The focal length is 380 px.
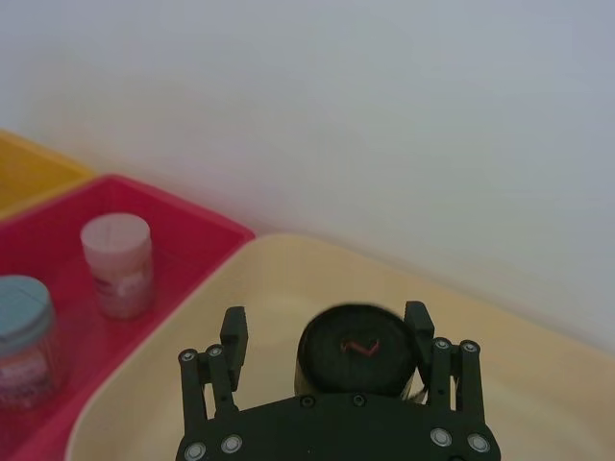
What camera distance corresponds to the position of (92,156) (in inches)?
17.55

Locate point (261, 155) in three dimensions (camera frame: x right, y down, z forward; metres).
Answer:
(-0.044, -0.072, 0.364)

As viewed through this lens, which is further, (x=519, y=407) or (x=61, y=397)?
(x=519, y=407)

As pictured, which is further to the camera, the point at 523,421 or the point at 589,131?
the point at 523,421

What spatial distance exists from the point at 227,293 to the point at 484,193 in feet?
0.74

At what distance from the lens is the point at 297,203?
0.38m

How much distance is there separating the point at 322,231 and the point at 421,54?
0.593 ft

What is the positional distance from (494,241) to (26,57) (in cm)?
51.7

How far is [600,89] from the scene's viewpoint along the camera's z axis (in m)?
0.25

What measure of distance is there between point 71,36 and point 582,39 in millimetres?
443

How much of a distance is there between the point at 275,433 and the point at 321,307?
277 millimetres

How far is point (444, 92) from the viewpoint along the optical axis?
0.928 ft

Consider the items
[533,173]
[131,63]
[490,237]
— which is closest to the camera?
[533,173]

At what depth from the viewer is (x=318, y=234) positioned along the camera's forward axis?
1.259 feet

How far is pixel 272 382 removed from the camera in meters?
0.31

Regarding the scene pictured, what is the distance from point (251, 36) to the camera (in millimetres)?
315

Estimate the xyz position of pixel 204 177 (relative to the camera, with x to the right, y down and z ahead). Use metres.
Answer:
(-0.110, -0.056, 0.402)

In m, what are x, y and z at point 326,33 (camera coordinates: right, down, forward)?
(0.014, -0.153, 0.293)

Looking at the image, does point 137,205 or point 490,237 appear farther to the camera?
point 137,205

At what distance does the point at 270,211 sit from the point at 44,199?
8.05 inches

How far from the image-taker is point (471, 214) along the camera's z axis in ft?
1.05

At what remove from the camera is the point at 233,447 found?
0.323 ft

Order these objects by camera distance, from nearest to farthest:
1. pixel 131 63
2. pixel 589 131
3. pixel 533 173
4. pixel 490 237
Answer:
pixel 589 131, pixel 533 173, pixel 490 237, pixel 131 63
